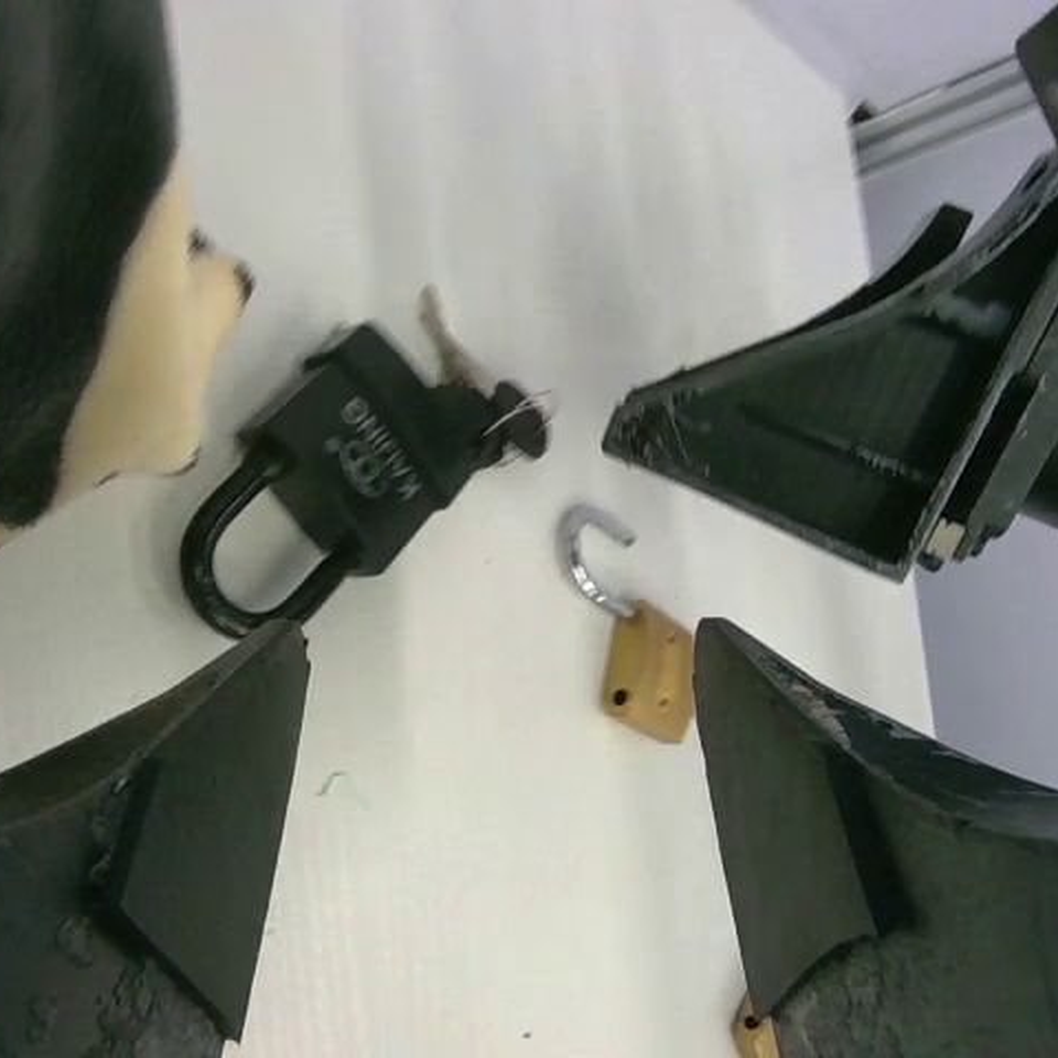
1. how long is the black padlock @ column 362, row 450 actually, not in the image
8.7 cm
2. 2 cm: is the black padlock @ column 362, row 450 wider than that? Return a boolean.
true
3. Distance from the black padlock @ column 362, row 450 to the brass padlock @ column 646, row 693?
15.7 cm
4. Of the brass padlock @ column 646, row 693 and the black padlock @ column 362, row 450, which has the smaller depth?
the black padlock
